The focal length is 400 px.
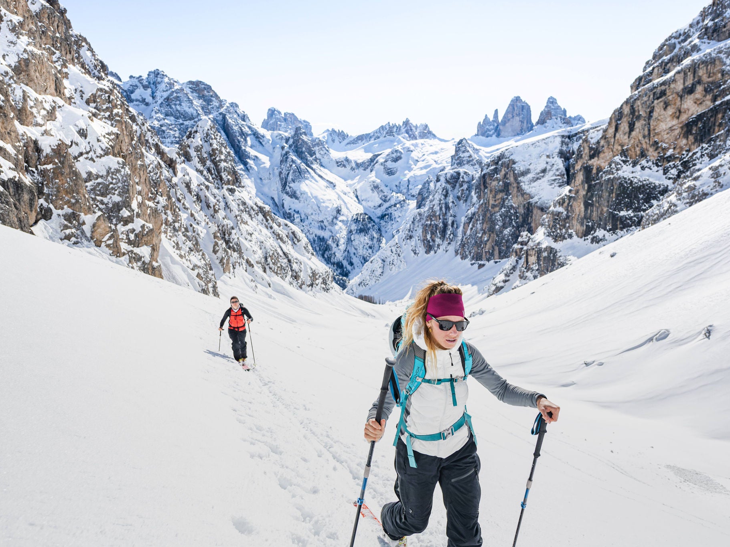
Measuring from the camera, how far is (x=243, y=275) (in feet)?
256

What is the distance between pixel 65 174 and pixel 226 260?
3880cm

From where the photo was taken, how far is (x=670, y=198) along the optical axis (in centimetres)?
5995

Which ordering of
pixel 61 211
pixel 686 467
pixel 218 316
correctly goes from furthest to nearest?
1. pixel 61 211
2. pixel 218 316
3. pixel 686 467

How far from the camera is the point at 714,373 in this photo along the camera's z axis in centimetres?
1219

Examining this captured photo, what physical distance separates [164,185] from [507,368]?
59.8m

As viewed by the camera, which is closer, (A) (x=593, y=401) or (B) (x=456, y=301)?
(B) (x=456, y=301)

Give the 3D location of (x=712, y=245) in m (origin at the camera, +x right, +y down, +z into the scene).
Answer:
(17.26, -1.40, 19.77)

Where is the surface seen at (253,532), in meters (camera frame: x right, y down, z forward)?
(-1.01, 2.35, 3.65)

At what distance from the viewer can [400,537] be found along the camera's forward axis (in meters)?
4.19

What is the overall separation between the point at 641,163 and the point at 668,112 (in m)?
9.75

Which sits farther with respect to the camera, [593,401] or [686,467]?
[593,401]

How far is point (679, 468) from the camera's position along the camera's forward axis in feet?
29.5

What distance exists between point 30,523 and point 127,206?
47.7 m

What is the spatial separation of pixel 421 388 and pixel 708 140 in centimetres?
8484

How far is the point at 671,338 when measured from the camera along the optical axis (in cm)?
1498

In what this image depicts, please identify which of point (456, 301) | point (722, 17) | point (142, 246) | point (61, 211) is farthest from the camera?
point (722, 17)

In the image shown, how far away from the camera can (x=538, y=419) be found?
13.9 feet

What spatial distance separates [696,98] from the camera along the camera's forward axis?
66.5 metres

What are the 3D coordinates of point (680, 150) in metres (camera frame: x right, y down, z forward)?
(55.30, -21.60, 69.84)

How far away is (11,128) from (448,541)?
41650mm

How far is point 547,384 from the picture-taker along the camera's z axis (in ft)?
55.2

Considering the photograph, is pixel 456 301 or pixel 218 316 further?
pixel 218 316
